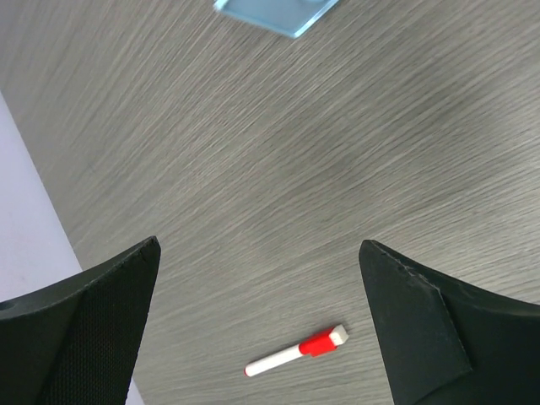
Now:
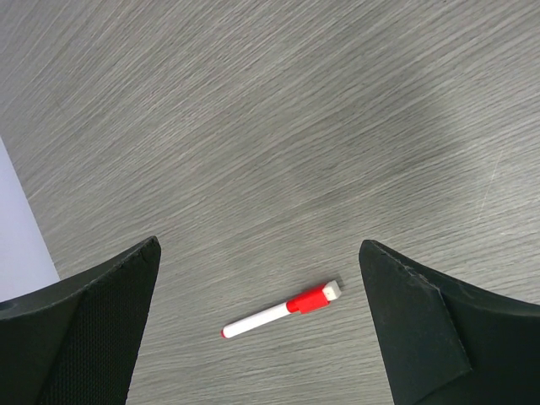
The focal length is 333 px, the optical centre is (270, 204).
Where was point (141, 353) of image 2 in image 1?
[178, 387]
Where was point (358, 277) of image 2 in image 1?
[363, 320]
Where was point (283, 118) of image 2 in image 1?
[281, 175]
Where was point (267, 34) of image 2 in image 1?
[258, 99]
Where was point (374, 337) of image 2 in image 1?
[384, 379]
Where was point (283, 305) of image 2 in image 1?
[297, 346]
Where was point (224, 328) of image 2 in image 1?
[247, 367]
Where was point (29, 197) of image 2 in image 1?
[73, 246]
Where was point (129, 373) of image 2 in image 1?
on the gripper
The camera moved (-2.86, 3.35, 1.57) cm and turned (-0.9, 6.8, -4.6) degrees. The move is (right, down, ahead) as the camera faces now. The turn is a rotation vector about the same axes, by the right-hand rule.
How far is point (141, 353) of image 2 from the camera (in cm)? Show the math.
Match in image 1: (178, 387)
Lens distortion: small
Without the rotation = (178, 387) rotated by (0.9, -6.8, 4.6) degrees = (120, 378)
Shift in y = 378 − 353 = 25 px
Pixels from centre = 378 − 204 = 174 px
Depth = (focal length × move down − pixels from centre × move ahead) ÷ shift = (333 × 3.35 − 174 × 1.57) ÷ 25 = (1115.55 − 273.18) ÷ 25 = 842.37 ÷ 25 = 33.7 cm
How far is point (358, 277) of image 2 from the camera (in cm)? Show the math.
Match in image 1: (363, 320)
Lens distortion: small
Without the rotation = (363, 320) rotated by (0.9, -6.8, 4.6) degrees = (312, 317)
Shift in x = 312 − 358 = -46 px
Pixels from centre = 312 − 270 = 42 px
Depth = (focal length × move right − pixels from centre × move ahead) ÷ shift = (333 × (-2.86) − 42 × 1.57) ÷ (-46) = (-952.38 − 65.94) ÷ (-46) = -1018.32 ÷ (-46) = 22.1 cm
